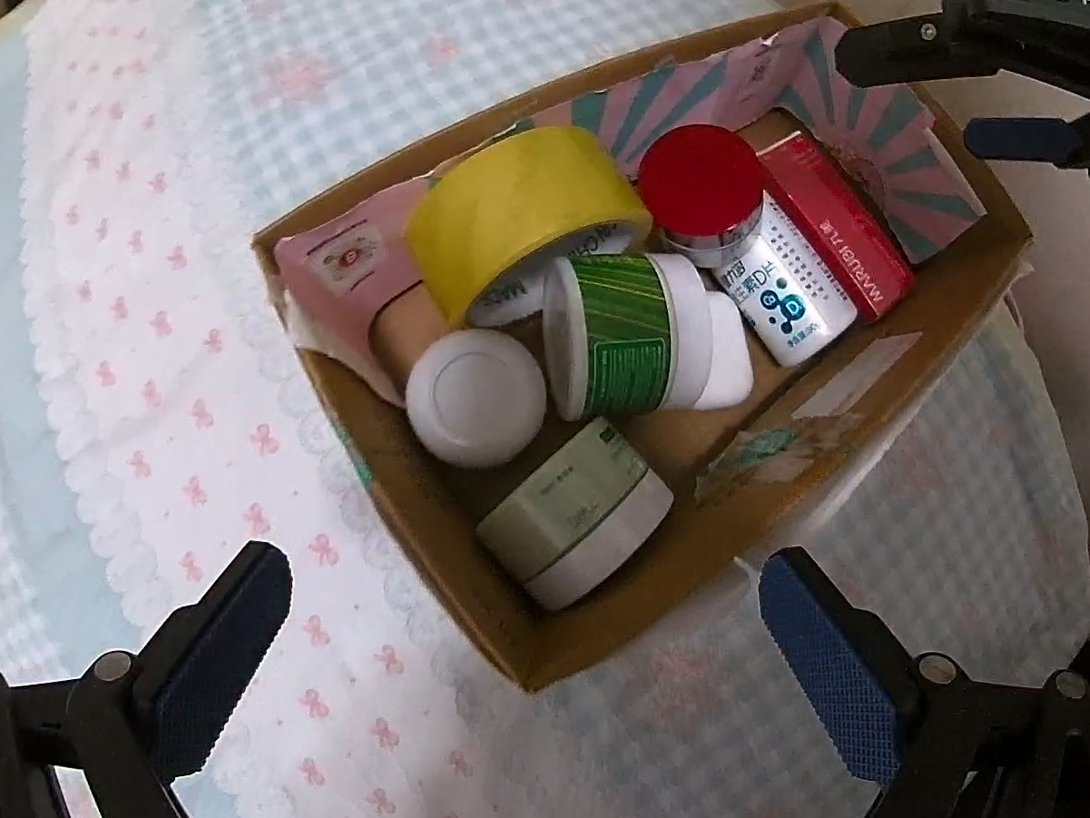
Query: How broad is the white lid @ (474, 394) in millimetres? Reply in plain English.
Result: Around 51 mm, I'd say.
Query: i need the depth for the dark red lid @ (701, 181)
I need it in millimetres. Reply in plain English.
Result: The dark red lid @ (701, 181) sits about 204 mm away.
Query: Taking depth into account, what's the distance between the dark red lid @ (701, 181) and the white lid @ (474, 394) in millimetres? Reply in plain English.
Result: Straight line: 123 mm.
